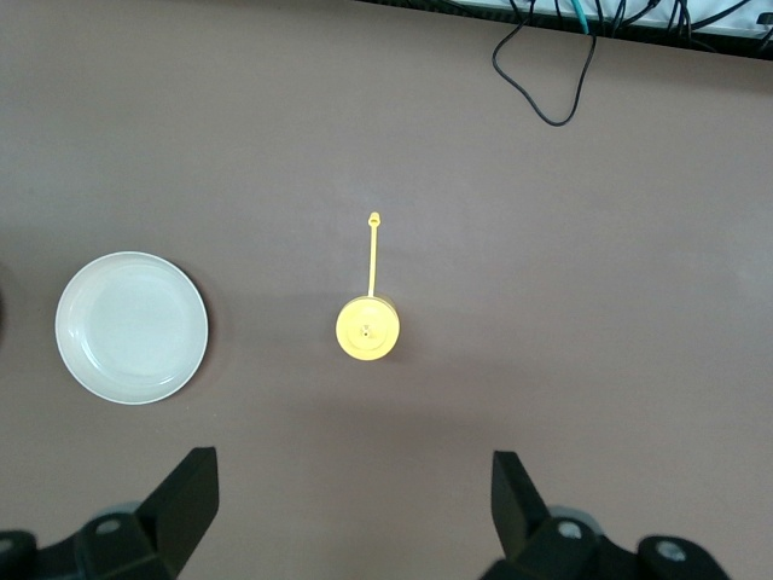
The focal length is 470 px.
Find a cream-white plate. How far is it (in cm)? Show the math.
Pixel: (133, 329)
Endpoints: (131, 251), (131, 404)
Size in pixels = 404 - 251 = 153 px
True size: about 19.8 cm
Depth = focal length * true size / size in pixels = 470 * 19.8 / 153 = 60.8 cm
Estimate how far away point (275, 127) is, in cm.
61.4
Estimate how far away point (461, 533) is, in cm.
63.1
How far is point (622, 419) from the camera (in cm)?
62.7
